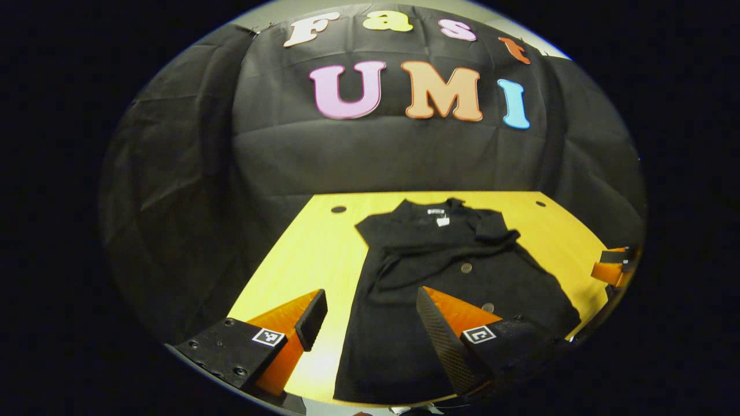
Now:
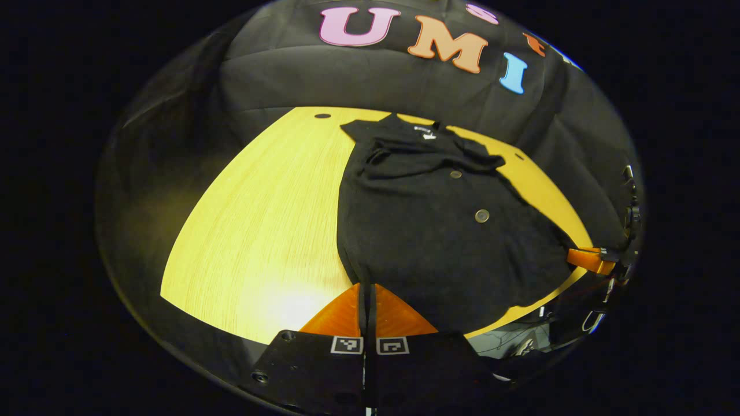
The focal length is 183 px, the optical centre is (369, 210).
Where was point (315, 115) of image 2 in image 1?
[332, 209]
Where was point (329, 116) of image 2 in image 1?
[345, 209]
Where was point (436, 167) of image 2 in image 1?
[444, 266]
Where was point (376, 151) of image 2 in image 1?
[386, 261]
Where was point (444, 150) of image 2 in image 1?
[455, 244]
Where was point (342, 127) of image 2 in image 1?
[356, 227]
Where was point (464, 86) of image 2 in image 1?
[471, 141]
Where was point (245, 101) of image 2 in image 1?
[265, 187]
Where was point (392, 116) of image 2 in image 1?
[405, 202]
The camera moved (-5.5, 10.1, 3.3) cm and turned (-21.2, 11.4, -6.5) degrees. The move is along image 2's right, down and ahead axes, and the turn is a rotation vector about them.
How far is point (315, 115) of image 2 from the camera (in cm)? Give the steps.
In image 1: (332, 209)
Lens distortion: too large to triangulate
Depth by eye ≈ 49.4 cm
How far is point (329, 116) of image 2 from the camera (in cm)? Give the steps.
In image 1: (345, 209)
Lens distortion: too large to triangulate
Depth by eye ≈ 49.9 cm
